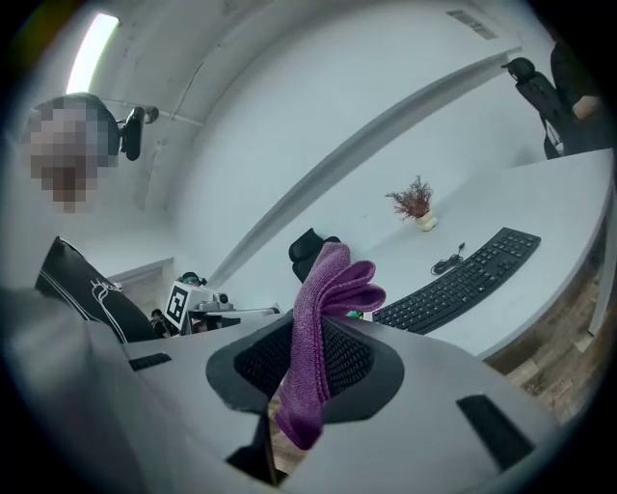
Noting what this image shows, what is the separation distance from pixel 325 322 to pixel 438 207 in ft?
3.69

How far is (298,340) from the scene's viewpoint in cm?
9.1

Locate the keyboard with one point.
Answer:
[461, 281]

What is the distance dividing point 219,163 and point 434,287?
1894 mm

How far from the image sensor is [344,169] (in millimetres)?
1045

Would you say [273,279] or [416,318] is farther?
[273,279]

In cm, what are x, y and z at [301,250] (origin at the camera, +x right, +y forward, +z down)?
(-5.3, 120.7, 5.6)

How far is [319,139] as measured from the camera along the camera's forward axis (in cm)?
92.8

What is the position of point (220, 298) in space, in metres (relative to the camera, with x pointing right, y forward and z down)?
(-0.167, 0.246, 0.105)

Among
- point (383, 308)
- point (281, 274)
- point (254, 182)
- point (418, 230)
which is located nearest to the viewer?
point (383, 308)

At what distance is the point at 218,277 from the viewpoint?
1908 millimetres

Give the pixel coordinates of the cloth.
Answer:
(308,333)

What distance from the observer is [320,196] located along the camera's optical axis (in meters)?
1.16

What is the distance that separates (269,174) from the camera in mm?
1131

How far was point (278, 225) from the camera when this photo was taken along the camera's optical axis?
1361 mm

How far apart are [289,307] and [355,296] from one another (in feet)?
5.22

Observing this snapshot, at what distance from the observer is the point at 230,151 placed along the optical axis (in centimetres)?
123.1

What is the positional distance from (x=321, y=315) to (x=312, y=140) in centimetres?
117.9

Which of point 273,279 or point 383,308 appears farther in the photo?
point 273,279
